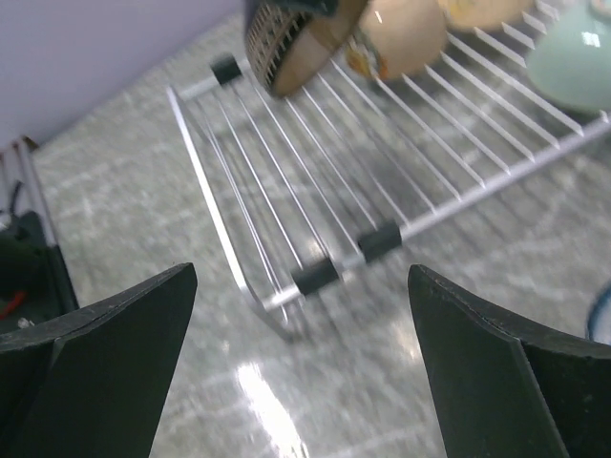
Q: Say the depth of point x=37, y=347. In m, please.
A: Around 0.069 metres.
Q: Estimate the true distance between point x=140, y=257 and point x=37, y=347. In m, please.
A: That's roughly 0.385 metres.
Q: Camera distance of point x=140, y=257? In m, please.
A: I'd estimate 0.426 metres.
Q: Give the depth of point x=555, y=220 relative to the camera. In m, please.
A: 0.321 metres from the camera.
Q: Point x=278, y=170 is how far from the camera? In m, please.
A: Somewhere near 0.436 metres.
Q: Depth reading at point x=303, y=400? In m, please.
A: About 0.303 metres from the camera.
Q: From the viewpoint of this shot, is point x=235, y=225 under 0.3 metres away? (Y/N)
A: N.
